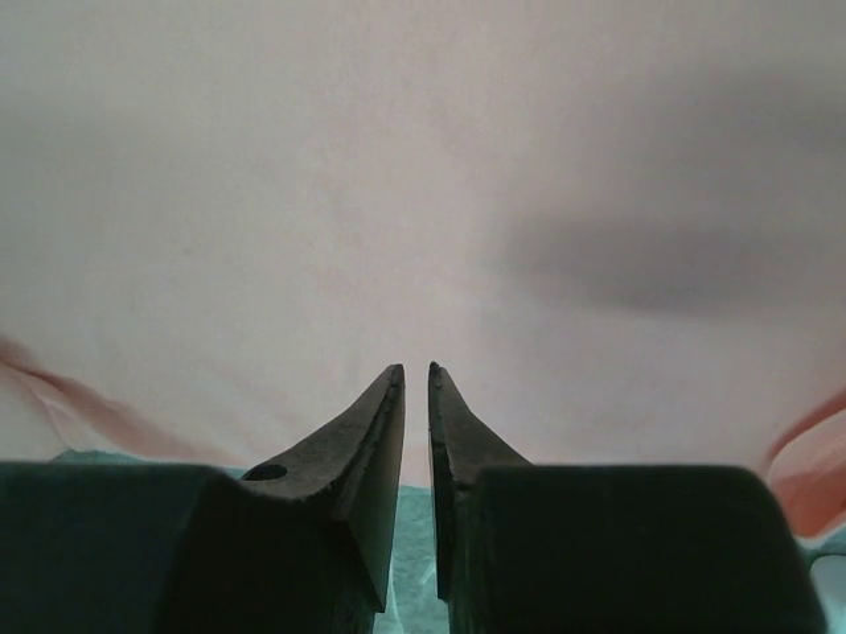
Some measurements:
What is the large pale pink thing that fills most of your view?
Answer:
A piece of cloth
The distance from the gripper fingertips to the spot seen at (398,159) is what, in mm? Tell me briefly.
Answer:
About 88 mm from the spot seen at (398,159).
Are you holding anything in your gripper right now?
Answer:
No, there is nothing between my gripper's fingers.
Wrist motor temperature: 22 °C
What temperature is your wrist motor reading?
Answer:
My wrist motor is reading 22 °C.
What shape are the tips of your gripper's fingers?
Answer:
Narrow and pointed
